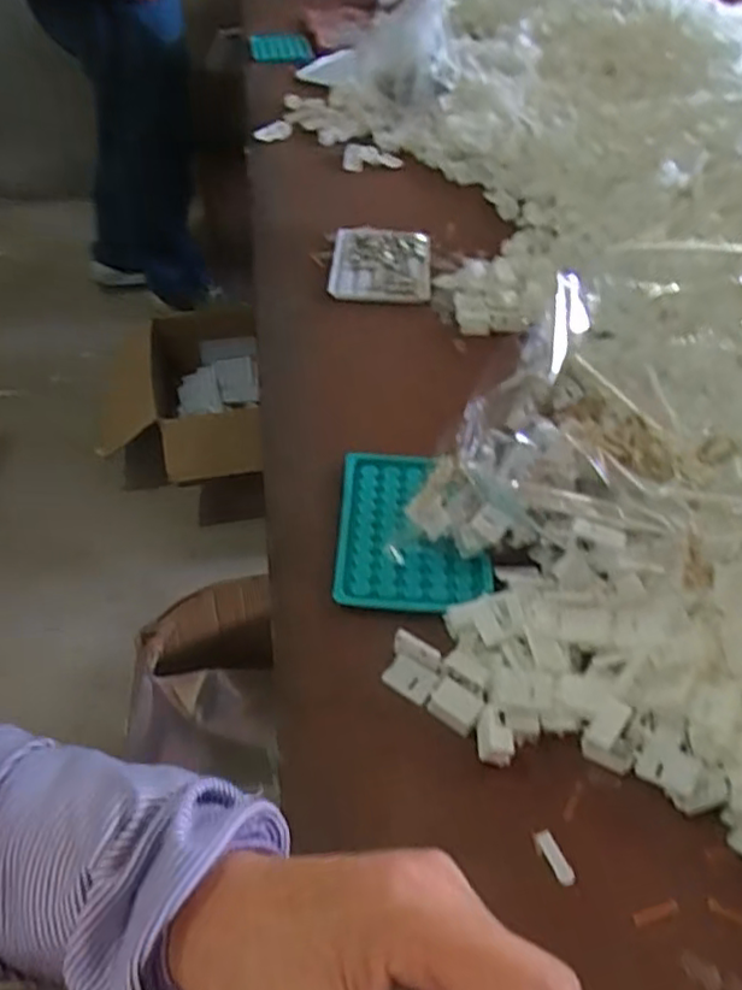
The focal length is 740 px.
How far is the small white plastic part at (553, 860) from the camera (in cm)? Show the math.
Opposite edges: (537, 832), (571, 886)
Physical size ≈ 2.9 cm
Size in the image = √((571 - 537)² + (886 - 832)²) = 64 px
Distance from the camera = focal length × physical size / size in the image = 740 × 2.9 / 64 = 33.5 cm
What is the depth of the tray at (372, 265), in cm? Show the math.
Opposite edges: (329, 267), (430, 267)
Physical size ≈ 10.0 cm
Size in the image = 430 - 329 = 101 px
Distance from the camera = focal length × physical size / size in the image = 740 × 10.0 / 101 = 73.3 cm
